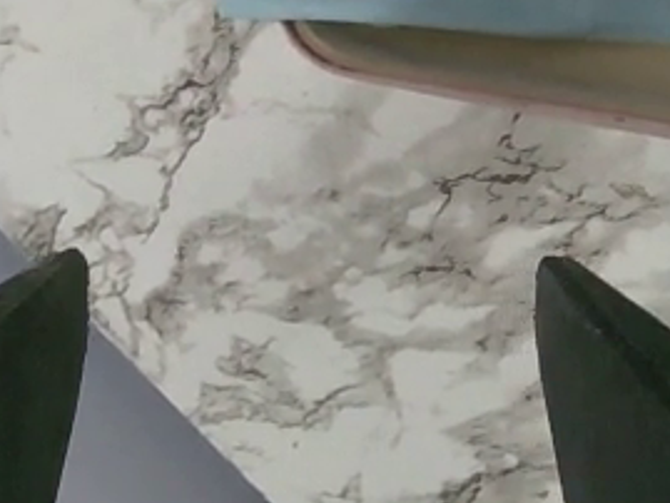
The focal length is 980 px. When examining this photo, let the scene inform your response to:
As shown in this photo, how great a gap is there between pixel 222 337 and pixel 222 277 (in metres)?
0.030

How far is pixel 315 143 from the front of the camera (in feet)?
0.895

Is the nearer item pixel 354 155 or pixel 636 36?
pixel 636 36

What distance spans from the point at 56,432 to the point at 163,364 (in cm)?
24.5

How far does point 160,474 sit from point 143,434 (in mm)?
18

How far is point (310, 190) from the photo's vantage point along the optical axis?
0.934ft

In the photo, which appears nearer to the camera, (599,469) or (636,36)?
(599,469)

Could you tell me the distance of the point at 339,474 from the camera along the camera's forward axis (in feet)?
1.199

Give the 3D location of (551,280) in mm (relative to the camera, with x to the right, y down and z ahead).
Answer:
(31, 4, 138)

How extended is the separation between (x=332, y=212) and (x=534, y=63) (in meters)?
0.107

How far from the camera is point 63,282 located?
0.136m

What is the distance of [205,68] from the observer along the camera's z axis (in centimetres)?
27.5

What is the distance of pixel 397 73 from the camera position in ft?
0.638

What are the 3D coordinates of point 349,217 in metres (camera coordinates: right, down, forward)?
(0.004, -0.010, 0.283)

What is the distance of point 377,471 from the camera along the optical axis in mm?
353

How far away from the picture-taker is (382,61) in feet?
0.638

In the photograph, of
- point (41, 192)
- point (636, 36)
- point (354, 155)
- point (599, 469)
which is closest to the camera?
point (599, 469)

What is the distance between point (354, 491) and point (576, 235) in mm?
159

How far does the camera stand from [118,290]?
0.362 m

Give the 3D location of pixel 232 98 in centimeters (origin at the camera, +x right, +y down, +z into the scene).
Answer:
(-2.9, -4.4, 27.7)

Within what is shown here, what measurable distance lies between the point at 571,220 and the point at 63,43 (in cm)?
16.2

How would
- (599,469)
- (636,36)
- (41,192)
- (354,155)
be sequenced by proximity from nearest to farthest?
(599,469)
(636,36)
(354,155)
(41,192)
